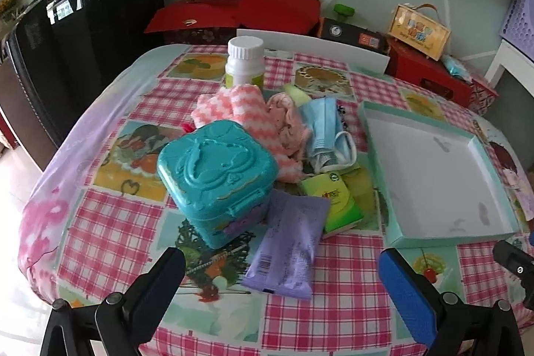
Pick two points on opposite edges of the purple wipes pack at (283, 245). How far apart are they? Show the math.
Real size ≈ 9.6 cm
Opposite edges: (274, 294), (294, 195)
Size in the image = √((294 - 274)² + (294 - 195)²) = 101 px
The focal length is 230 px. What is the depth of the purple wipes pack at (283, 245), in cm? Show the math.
Distance from the camera = focal length · real size / size in the image = 230 · 9.6 / 101 = 21.9 cm
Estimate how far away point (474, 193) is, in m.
0.286
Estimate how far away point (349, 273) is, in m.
0.208
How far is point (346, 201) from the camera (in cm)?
22.9
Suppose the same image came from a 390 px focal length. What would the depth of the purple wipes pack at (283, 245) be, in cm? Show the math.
Distance from the camera = focal length · real size / size in the image = 390 · 9.6 / 101 = 37.1 cm
